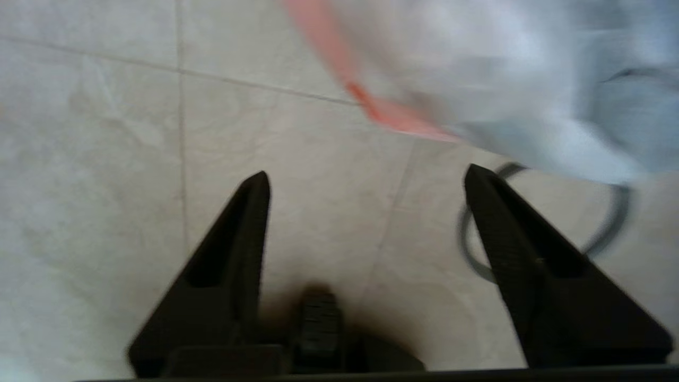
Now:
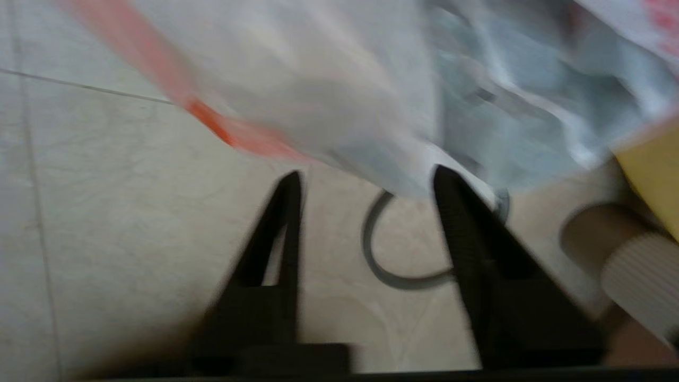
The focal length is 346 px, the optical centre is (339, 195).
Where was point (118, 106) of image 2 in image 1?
[248, 96]
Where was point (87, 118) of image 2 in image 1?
[224, 106]
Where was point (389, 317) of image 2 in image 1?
[479, 311]
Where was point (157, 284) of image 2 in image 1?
[267, 254]
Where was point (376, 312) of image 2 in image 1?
[466, 304]
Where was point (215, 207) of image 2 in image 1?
[321, 188]
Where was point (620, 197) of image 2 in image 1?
out of view
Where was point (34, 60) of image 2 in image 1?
[191, 59]
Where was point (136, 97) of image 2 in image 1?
[263, 88]
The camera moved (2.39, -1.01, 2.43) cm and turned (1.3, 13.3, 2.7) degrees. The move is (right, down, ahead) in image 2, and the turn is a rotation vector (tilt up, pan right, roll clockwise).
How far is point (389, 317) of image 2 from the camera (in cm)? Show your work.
In image 1: (479, 311)
Lens distortion: small
Without the rotation = (479, 311) rotated by (-1.3, -13.3, -2.7) degrees = (398, 308)
Shift in x = 398 - 389 = 9 px, too small to triangulate
Depth ≈ 67.2 cm
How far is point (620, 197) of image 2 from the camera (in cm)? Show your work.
In image 1: out of view, so can't triangulate
Depth ≈ 64.7 cm
